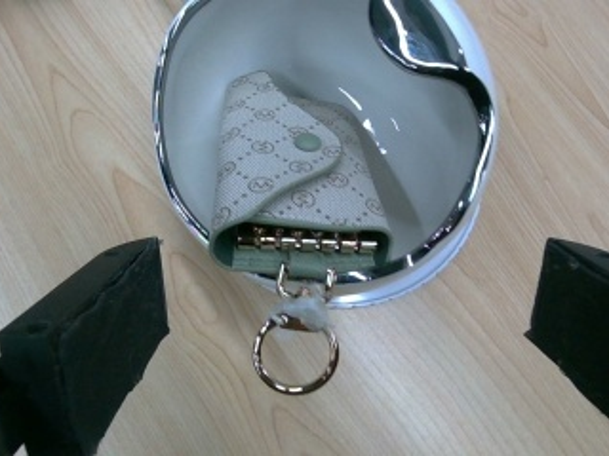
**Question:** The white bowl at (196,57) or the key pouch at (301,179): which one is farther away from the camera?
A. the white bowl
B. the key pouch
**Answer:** A

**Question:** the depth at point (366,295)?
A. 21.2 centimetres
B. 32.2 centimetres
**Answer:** A

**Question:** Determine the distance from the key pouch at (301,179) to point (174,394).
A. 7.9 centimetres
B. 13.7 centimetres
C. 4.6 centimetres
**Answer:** B

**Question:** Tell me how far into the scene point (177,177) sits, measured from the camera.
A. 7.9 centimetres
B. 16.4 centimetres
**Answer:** B

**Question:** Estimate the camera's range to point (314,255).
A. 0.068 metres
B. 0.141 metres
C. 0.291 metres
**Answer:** B

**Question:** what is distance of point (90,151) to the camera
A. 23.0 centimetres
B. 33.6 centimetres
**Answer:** A

